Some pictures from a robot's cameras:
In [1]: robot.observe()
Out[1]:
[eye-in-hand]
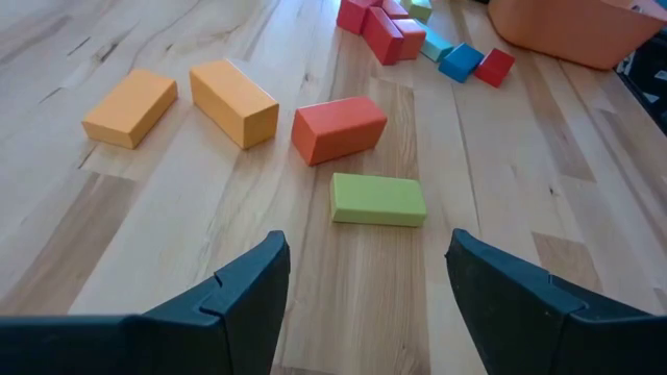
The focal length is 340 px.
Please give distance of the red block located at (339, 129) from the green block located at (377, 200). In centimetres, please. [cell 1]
The distance separating the red block located at (339, 129) and the green block located at (377, 200) is roughly 5.4 centimetres.
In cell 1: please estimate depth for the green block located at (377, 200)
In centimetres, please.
In camera coordinates, the green block located at (377, 200) has a depth of 21.3 centimetres.
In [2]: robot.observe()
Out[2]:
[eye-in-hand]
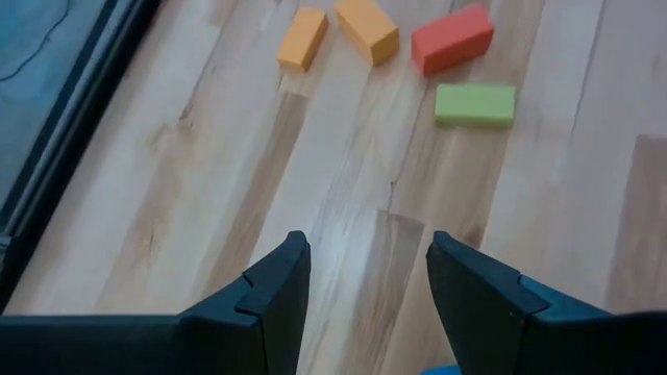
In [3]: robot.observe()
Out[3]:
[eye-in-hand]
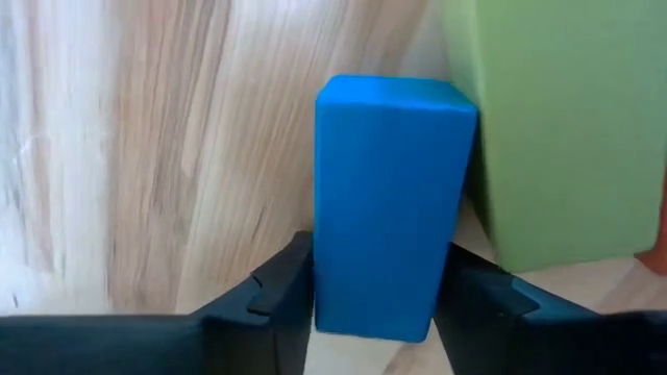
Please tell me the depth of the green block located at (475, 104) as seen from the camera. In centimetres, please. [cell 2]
The distance from the camera to the green block located at (475, 104) is 27.2 centimetres.
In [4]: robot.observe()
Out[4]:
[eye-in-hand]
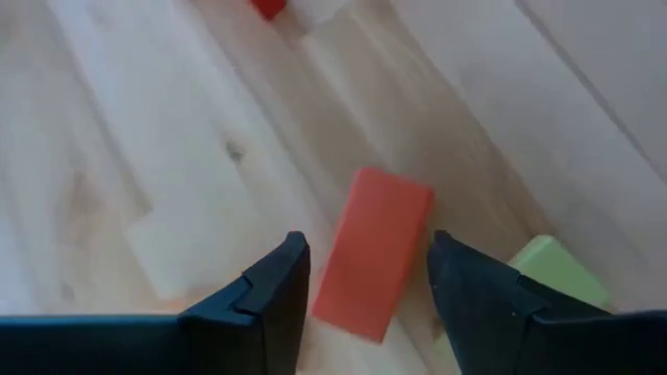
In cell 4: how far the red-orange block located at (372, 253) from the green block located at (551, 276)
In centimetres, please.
Between the red-orange block located at (372, 253) and the green block located at (551, 276), the distance is 6.8 centimetres.
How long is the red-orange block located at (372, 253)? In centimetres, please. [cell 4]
At its longest, the red-orange block located at (372, 253) measures roughly 6.0 centimetres.
